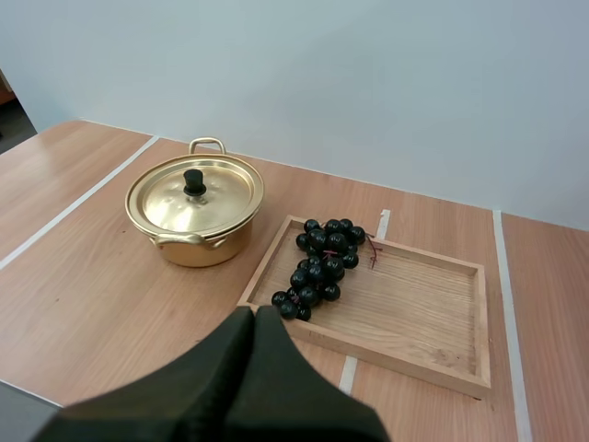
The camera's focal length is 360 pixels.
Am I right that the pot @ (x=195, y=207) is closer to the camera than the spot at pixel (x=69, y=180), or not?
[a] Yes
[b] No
a
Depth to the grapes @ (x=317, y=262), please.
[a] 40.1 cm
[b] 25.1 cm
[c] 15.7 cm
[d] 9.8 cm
a
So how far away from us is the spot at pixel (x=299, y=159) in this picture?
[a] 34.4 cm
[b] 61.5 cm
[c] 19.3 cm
b
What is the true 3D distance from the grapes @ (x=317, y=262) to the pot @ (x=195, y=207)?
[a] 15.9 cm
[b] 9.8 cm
a
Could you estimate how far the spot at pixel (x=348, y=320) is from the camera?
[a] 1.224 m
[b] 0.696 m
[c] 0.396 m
c
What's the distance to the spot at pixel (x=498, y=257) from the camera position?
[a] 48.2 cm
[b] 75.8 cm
a
